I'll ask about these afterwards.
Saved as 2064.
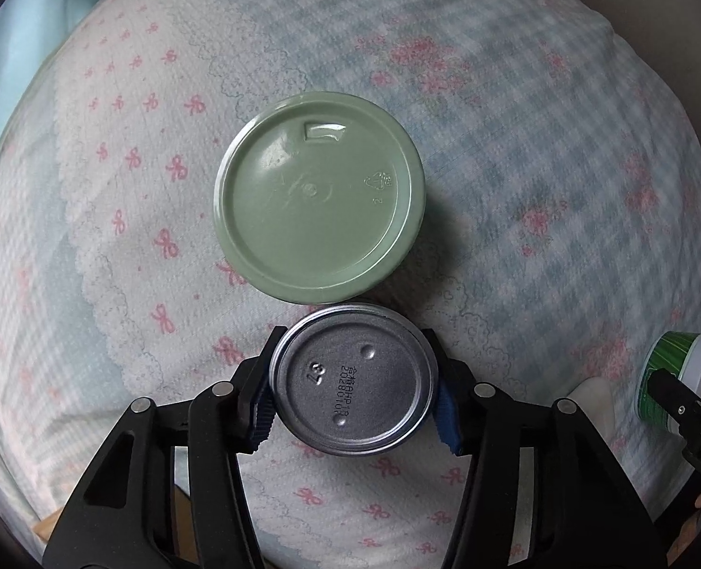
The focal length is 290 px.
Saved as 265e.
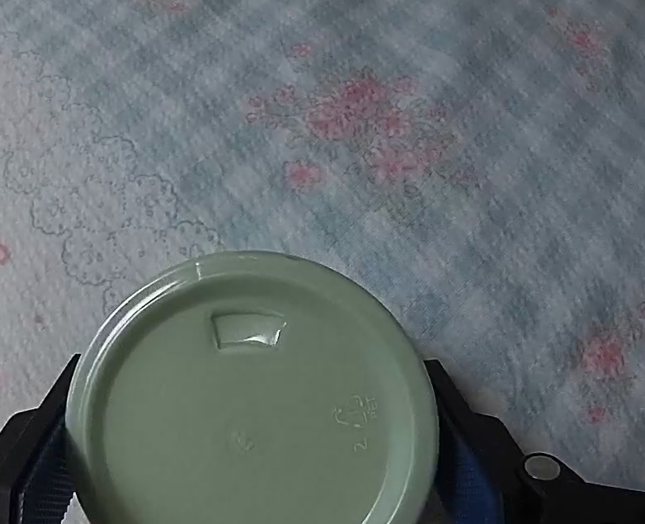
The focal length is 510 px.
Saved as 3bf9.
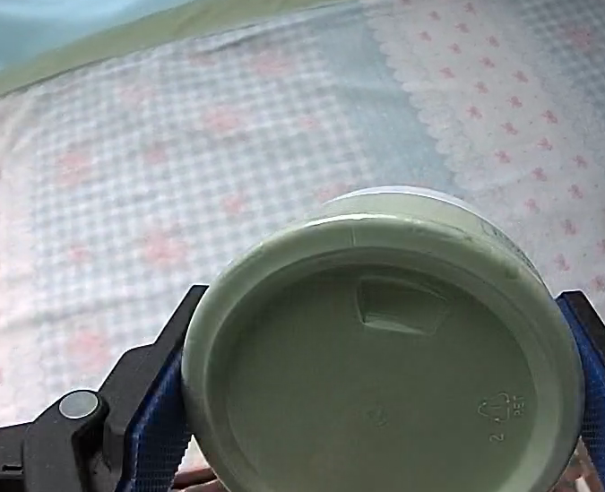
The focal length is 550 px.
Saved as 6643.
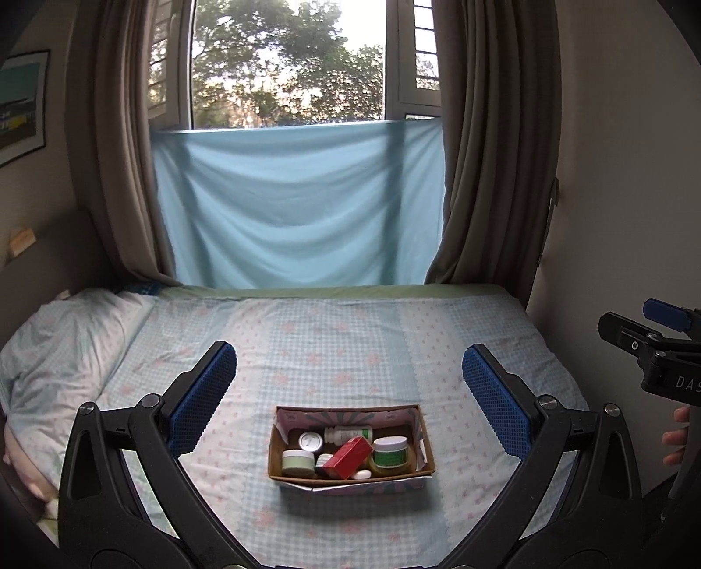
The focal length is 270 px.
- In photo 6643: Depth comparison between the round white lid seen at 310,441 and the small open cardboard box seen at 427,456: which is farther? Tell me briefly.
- Farther: the round white lid
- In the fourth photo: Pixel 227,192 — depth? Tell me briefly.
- About 41.4 inches from the camera.
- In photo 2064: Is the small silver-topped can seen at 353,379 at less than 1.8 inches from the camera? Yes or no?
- no
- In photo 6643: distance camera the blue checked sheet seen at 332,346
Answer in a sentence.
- It's roughly 31.5 inches from the lens.
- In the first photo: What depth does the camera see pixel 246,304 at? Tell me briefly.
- 4.9 inches.
